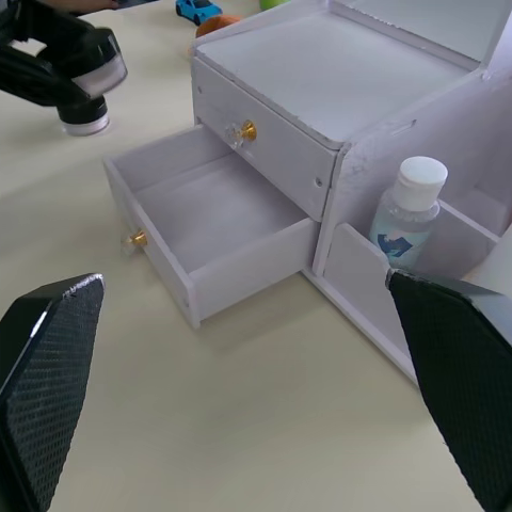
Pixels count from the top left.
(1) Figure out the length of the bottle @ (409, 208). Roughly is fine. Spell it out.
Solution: Fifty-seven millimetres.
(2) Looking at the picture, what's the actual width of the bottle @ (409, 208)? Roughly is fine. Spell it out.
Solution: Twenty-nine millimetres.
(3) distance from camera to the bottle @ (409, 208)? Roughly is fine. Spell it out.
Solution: Two hundred eighteen millimetres.
